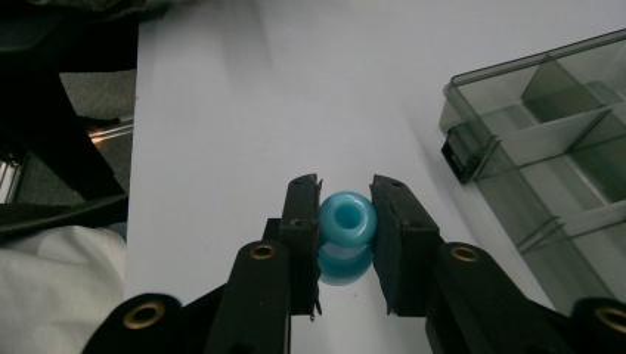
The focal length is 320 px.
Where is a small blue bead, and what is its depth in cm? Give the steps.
Location: (349, 220)
Opposite edges: (348, 192), (348, 247)
Span in the image = 247 − 192 = 55 px
True span ≈ 1.5 cm
Depth = focal length × true span ÷ span in the image = 320 × 1.5 ÷ 55 = 8.7 cm
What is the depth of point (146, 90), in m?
0.282
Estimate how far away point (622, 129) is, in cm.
16.3
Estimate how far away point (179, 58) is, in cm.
29.9
